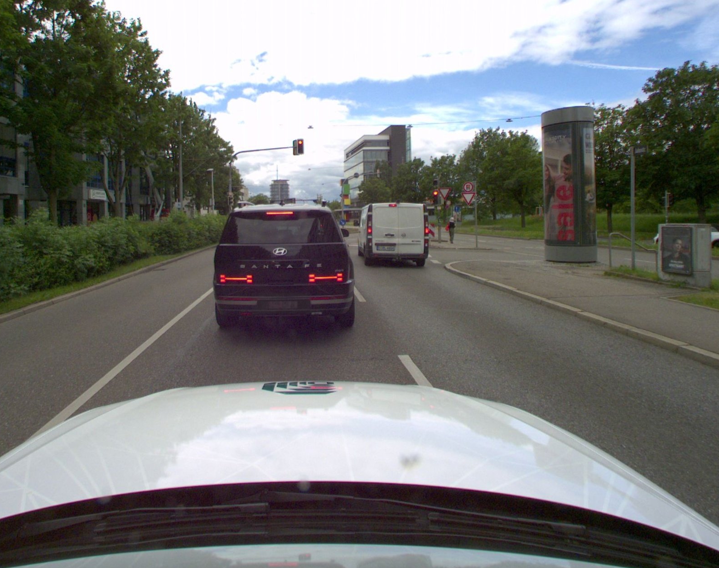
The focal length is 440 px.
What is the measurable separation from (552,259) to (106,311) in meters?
13.3

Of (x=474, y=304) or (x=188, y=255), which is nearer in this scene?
(x=474, y=304)

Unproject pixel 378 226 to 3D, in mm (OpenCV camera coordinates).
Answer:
(502, -1719, 13232)

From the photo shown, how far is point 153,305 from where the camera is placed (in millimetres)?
7780

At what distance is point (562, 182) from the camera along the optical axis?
14.6 m

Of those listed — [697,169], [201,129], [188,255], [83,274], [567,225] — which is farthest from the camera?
[201,129]

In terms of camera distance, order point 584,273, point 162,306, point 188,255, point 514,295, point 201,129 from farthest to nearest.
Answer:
point 201,129 → point 188,255 → point 584,273 → point 514,295 → point 162,306

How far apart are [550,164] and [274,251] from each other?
40.7 ft

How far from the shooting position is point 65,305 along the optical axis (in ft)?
26.0

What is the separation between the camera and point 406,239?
13.3 m

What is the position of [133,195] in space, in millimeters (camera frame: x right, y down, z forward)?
(-22057, -8309, 39368)

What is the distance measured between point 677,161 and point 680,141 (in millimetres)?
3422

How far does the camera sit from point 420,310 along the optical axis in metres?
7.49

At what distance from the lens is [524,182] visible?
4469 centimetres

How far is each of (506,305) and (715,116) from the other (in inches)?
1392

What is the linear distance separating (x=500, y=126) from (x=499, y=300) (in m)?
61.8

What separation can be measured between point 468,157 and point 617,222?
2261 centimetres

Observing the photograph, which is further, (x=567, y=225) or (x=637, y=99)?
(x=637, y=99)

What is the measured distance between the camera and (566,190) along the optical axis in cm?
1453

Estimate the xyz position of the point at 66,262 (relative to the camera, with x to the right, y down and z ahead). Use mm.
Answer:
(-7014, -461, 9628)

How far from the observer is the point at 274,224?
7489 mm

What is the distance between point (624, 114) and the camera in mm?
36168

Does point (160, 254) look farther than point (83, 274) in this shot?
Yes
